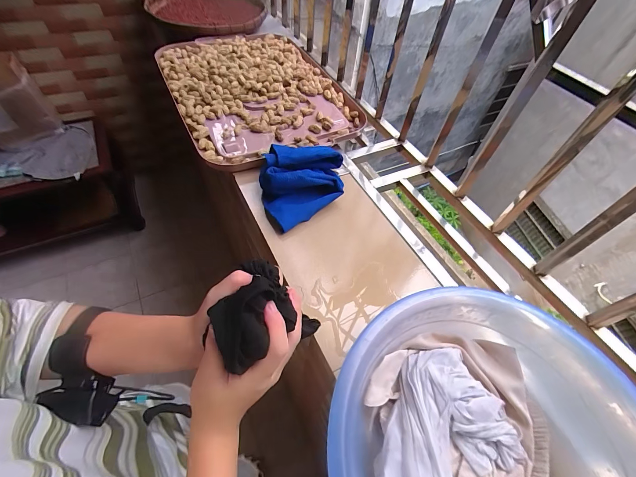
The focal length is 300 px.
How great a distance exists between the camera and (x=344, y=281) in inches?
46.39

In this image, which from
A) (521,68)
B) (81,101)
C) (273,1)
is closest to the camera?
(521,68)

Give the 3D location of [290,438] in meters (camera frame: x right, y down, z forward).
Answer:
(-0.106, 0.770, 1.153)

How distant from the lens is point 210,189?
1.879 meters

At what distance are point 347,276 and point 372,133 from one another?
0.582 m

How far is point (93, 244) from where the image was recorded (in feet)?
5.434

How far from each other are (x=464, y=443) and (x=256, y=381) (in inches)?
10.65

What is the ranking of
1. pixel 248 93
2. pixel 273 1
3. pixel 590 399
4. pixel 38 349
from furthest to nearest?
1. pixel 273 1
2. pixel 248 93
3. pixel 590 399
4. pixel 38 349

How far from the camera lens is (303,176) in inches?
21.70

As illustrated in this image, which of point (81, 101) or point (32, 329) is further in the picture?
point (81, 101)

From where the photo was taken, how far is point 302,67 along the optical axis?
0.882m

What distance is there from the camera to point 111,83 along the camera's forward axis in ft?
5.289

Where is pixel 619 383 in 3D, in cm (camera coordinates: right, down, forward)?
(33.3, 16.0, 33.0)

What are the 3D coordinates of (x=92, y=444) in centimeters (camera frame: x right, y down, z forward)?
(-23.1, 21.1, 30.6)

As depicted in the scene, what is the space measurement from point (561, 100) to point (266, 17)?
95.7 centimetres

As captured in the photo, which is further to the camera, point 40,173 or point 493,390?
point 40,173

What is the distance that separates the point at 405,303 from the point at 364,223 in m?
0.694

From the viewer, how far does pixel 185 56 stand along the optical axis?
881mm

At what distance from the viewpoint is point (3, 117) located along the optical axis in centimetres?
134.6

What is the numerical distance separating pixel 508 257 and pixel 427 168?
0.260 meters

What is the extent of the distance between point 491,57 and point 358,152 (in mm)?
315

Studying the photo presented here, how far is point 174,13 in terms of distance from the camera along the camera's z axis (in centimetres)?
116.3

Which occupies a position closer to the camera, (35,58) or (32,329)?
(32,329)
